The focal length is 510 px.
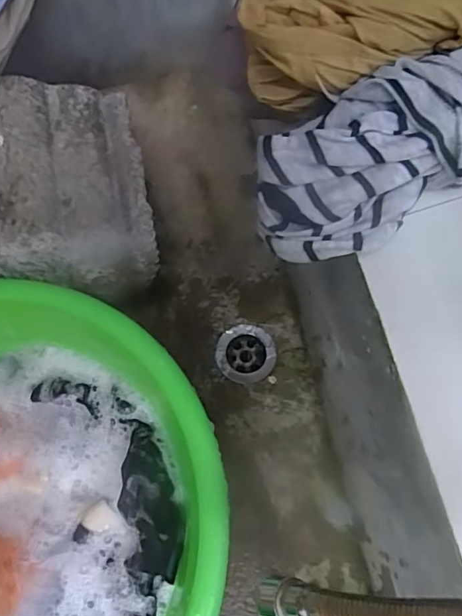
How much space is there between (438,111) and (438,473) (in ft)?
0.615

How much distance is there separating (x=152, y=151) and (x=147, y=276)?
183 millimetres

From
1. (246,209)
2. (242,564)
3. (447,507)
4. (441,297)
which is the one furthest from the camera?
(246,209)

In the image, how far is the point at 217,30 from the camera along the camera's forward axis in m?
0.583

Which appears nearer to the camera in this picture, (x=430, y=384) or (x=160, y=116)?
(x=430, y=384)

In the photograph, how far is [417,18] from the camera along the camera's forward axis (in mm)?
261

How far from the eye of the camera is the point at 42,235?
424 millimetres

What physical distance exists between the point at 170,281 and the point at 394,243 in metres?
0.307

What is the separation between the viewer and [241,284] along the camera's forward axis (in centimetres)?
55.9

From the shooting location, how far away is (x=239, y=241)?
1.873ft

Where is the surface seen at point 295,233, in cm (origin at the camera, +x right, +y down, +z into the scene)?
(3.7, -4.4, 29.0)

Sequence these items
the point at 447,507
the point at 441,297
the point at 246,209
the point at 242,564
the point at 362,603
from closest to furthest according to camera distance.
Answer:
the point at 362,603 → the point at 447,507 → the point at 441,297 → the point at 242,564 → the point at 246,209

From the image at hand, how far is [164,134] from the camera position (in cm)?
62.1

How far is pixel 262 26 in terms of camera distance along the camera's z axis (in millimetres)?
284

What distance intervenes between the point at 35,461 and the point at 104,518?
7.8cm

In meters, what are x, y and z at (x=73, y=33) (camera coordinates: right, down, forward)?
(-0.182, -0.317, 0.573)

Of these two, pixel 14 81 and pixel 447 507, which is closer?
pixel 447 507

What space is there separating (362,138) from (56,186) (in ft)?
0.961

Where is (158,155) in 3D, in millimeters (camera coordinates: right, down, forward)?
(-89, -188, 614)

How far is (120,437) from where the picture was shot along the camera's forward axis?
437 mm

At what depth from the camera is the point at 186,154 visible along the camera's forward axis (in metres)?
0.607

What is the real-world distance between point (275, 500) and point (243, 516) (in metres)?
0.033

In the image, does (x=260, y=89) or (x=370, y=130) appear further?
(x=260, y=89)
